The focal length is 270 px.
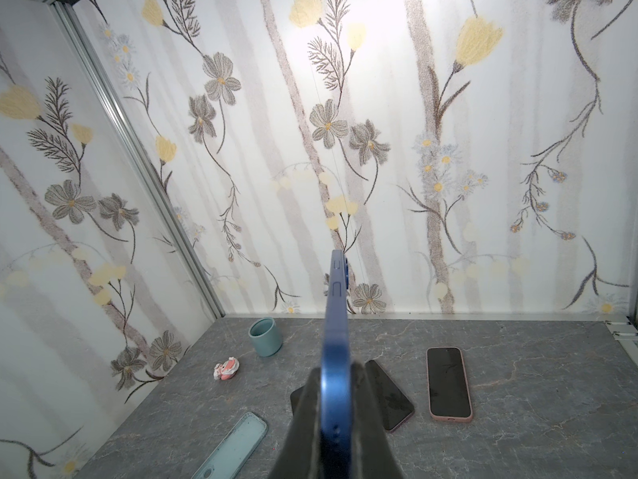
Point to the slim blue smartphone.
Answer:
(336, 306)

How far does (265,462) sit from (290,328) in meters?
0.34

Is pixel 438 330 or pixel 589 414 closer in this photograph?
pixel 589 414

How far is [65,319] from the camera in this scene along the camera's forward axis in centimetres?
70.3

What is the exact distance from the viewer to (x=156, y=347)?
2.897 ft

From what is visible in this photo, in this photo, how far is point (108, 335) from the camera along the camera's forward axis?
0.78 m

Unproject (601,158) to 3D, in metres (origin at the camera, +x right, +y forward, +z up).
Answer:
(0.535, 0.469, 0.143)

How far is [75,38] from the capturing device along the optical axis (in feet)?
2.38

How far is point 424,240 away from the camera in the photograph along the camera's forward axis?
2.207ft

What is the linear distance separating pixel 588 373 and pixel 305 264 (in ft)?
2.20

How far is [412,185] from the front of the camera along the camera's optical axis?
627 millimetres

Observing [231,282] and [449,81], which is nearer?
[449,81]

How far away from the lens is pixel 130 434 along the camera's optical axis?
0.71m

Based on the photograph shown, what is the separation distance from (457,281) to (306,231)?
1.404ft

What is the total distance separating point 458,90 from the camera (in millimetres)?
512

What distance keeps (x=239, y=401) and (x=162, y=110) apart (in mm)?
753

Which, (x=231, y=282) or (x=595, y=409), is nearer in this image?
(x=595, y=409)

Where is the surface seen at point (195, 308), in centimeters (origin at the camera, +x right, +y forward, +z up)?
(-43.9, 100.9, -23.0)
